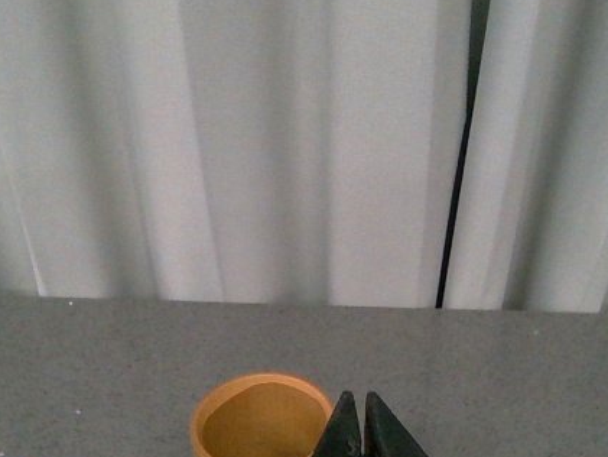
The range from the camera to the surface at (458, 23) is 51 cm.
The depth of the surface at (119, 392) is 51 cm.
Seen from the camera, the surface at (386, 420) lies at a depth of 9 cm.
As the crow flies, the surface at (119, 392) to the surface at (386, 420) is 48 cm.
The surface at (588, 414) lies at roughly 49 cm from the camera.
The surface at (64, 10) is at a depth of 53 cm.
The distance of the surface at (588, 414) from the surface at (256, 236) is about 36 cm.
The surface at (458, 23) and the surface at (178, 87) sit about 25 cm from each other.
